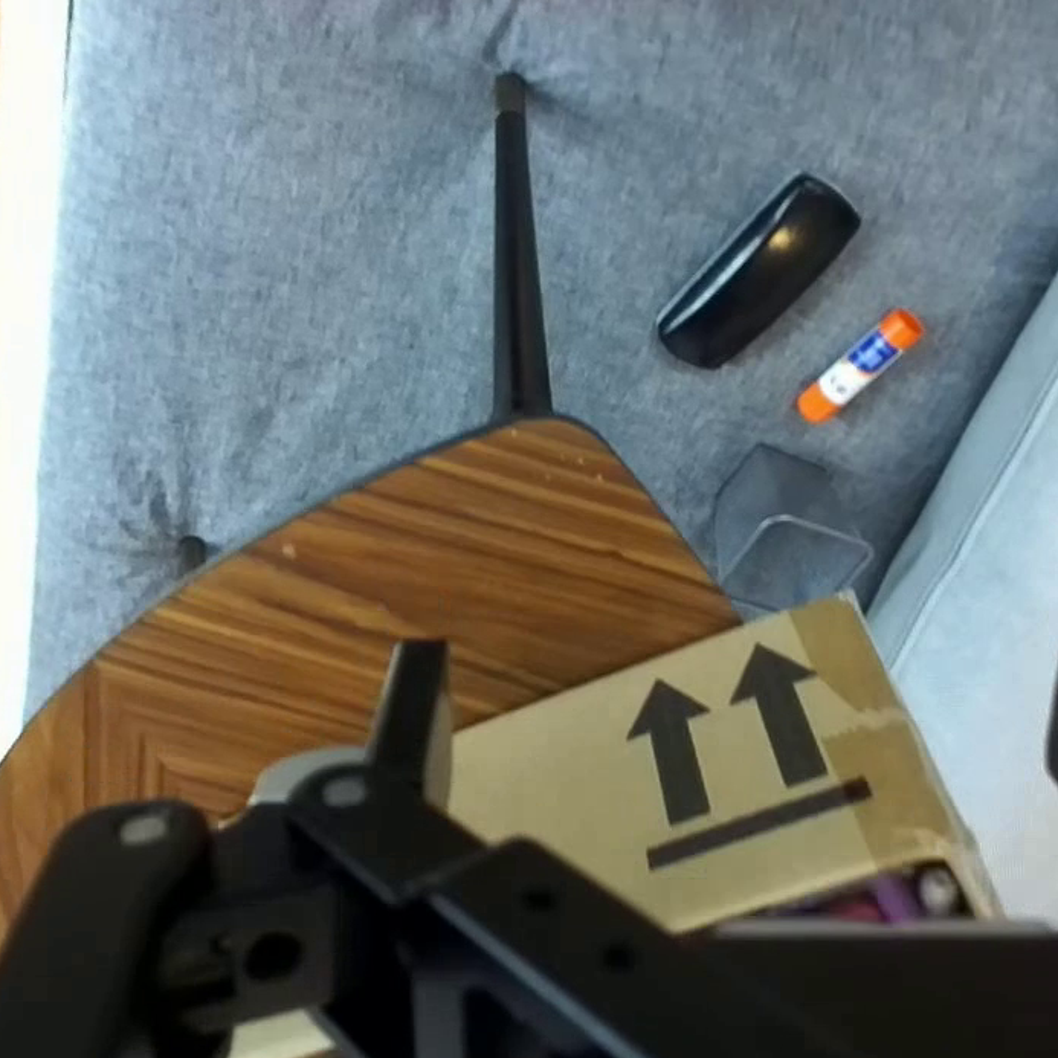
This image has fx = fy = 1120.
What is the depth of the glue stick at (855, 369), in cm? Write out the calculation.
True span ≈ 10.8 cm
Endpoints: (803, 417), (915, 316)
Span in pixels = sqrt((915 - 803)^2 + (417 - 316)^2) = 151 px
Depth = focal length * true span / span in pixels = 1120 * 10.8 / 151 = 80.1 cm
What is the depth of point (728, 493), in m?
0.909
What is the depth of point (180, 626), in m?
0.343
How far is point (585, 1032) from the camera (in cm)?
7.8
